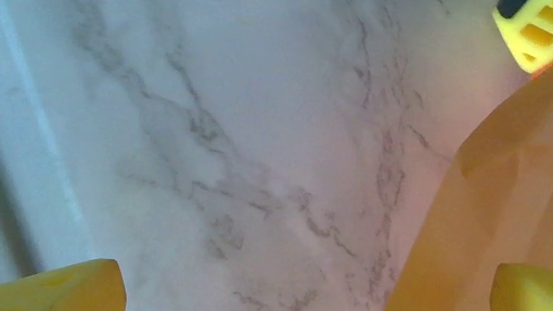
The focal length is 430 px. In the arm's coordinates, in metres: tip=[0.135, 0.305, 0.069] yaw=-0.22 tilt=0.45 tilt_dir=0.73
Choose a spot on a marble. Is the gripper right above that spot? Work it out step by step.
Marble: pixel (266, 55)
Spot straight below the gripper: (264, 211)
Offset right in the picture ~ 0.000 m
Offset up in the picture ~ 0.053 m
Picture right, in the arm's axes = (cos(yaw), sin(yaw)) = (cos(-0.22), sin(-0.22)) = (0.976, -0.218)
Picture up, in the arm's axes = (-sin(yaw), cos(yaw)) = (0.218, 0.976)
Move = offset right * picture right + offset up * picture up = 0.000 * (0.976, -0.218) + 0.053 * (0.218, 0.976) = (0.012, 0.052) m
Goal = tip + move = (0.135, 0.305) + (0.012, 0.052) = (0.147, 0.357) m
Length of the move = sqrt(0.012**2 + 0.052**2) = 0.053 m
Lined up (within 0.02 m)? 0.053 >= 0.02, so no
